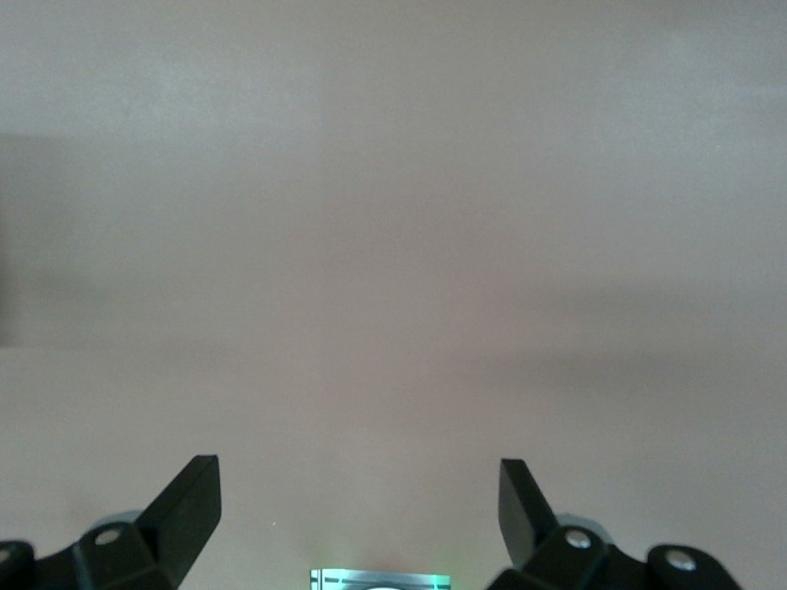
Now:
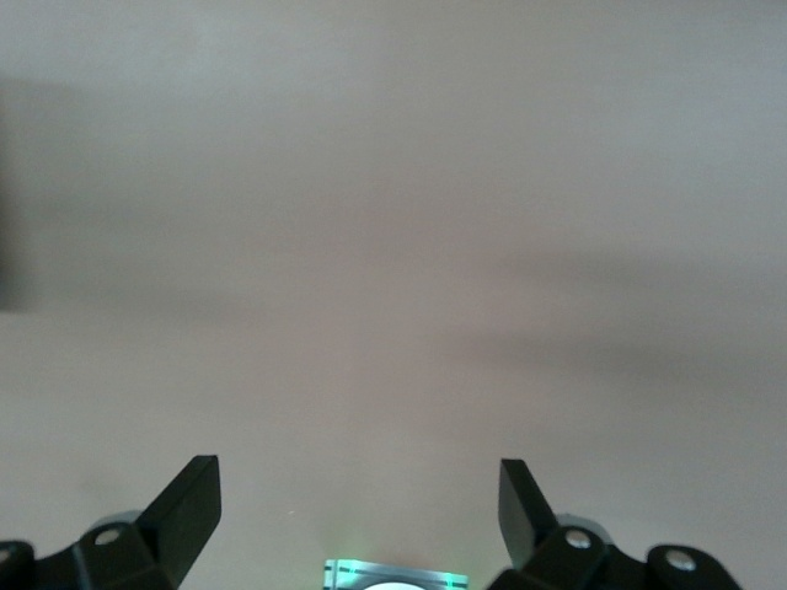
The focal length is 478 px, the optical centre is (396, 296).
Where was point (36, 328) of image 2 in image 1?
[24, 361]
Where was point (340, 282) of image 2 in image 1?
[303, 295]
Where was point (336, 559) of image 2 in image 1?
[322, 569]
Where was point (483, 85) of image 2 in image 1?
[415, 108]
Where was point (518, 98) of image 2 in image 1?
[447, 118]
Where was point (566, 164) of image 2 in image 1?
[496, 171]
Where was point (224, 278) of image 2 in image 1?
[197, 300]
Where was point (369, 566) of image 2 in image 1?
[356, 574]
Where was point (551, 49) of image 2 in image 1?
[471, 73]
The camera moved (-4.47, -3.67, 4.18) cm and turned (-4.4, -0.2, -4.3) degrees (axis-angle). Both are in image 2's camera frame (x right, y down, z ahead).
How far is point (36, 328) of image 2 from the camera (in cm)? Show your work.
Same point in image 1: (24, 361)
Lens distortion: small
Corrected for the turn = (24, 361) rotated by (4.4, 0.2, 4.3) degrees = (26, 296)
Parallax in y = 296 - 328 = -32 px
Pixels from centre = 296 - 296 = 0 px
Depth = (focal length * move down - pixels from centre * move ahead) / parallax = (478 * (-3.67) - 0 * 4.18) / (-32) = (-1754.26 - 0) / (-32) = -1754.26 / (-32) = 54.8 cm
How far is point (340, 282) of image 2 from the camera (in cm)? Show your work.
Same point in image 1: (303, 295)
Lens distortion: small
Corrected for the turn = (303, 295) rotated by (4.4, 0.2, 4.3) degrees = (306, 251)
Parallax in x = 306 - 340 = -34 px
Pixels from centre = 306 - 396 = -90 px
Depth = (focal length * move right - pixels from centre * move ahead) / parallax = (478 * (-4.47) - (-90) * 4.18) / (-34) = (-2136.66 - (-376.2)) / (-34) = -1760.46 / (-34) = 51.8 cm
